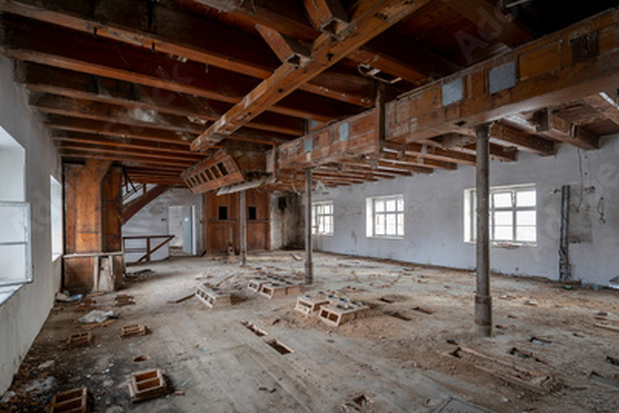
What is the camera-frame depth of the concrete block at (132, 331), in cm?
409.4
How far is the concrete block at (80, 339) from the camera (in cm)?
378.3
